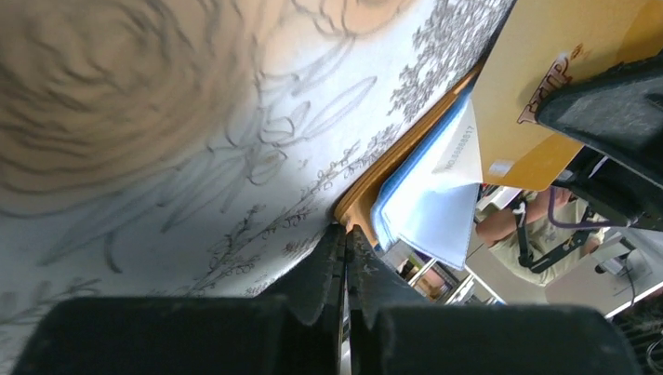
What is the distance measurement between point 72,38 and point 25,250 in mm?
28

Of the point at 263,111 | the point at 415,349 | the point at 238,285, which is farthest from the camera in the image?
the point at 238,285

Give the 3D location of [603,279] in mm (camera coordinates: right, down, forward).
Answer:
(659, 224, 935)

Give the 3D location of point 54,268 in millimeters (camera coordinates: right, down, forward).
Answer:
(-36, 11, 54)

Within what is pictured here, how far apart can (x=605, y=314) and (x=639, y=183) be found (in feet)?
2.54

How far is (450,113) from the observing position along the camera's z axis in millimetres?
137

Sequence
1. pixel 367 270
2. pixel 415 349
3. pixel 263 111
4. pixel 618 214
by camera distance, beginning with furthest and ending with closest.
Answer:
1. pixel 618 214
2. pixel 367 270
3. pixel 263 111
4. pixel 415 349

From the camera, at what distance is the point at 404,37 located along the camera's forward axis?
0.08 meters

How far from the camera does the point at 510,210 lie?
134.7 centimetres

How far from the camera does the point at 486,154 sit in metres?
0.16

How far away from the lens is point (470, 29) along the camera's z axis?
0.338 feet

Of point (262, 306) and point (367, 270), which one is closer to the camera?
point (262, 306)

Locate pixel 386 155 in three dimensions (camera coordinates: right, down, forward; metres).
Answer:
(0.018, -0.010, 0.131)

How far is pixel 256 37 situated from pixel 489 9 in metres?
0.08

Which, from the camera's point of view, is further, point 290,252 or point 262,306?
point 290,252

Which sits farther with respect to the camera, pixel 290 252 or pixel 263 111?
pixel 290 252

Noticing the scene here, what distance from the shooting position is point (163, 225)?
65 mm

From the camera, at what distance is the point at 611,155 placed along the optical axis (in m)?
0.14

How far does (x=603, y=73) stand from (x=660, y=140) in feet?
0.12

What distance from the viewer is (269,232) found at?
103 mm

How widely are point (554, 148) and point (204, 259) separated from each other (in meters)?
0.14

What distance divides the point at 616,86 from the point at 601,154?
0.26m

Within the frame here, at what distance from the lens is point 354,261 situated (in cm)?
10.2
